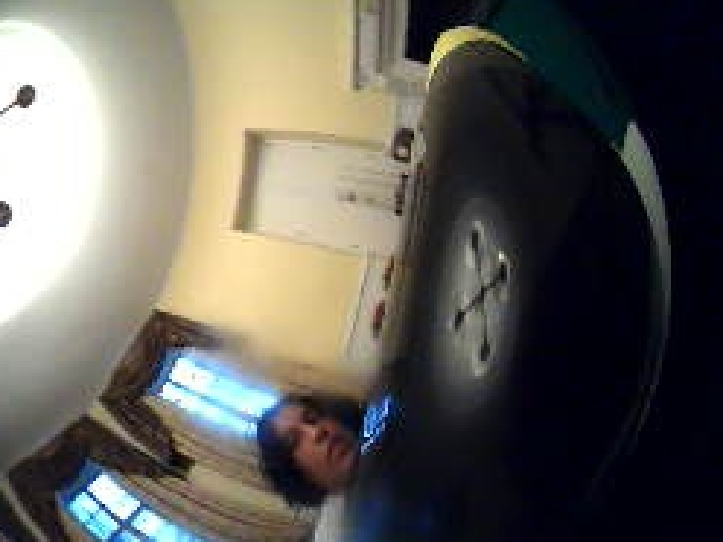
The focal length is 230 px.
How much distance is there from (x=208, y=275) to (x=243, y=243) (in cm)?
68.3

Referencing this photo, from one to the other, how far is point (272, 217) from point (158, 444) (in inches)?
125.96

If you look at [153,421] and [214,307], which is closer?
[153,421]

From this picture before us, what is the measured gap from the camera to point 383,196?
303.3cm

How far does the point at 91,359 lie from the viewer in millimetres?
1235

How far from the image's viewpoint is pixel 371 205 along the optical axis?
303.4 centimetres

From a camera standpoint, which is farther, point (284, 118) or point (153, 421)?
point (284, 118)

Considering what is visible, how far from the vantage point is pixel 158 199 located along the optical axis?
83.87 inches

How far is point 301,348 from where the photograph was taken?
2638 millimetres

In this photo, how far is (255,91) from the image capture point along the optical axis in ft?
7.409

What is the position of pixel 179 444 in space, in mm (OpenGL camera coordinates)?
(-1729, -1903, -1426)

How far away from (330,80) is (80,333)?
14.318 ft

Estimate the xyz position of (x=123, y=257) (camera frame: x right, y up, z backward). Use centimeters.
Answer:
(-283.5, 19.3, -172.4)

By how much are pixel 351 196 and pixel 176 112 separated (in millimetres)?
2798

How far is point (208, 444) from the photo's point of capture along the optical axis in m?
1.575

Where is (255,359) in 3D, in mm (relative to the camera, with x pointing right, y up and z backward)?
(-1147, -1031, -2239)

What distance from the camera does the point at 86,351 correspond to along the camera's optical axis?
116.9cm

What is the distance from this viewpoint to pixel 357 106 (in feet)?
8.173

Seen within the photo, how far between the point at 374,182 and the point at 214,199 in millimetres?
2262

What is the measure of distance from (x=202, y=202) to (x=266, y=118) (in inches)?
60.29
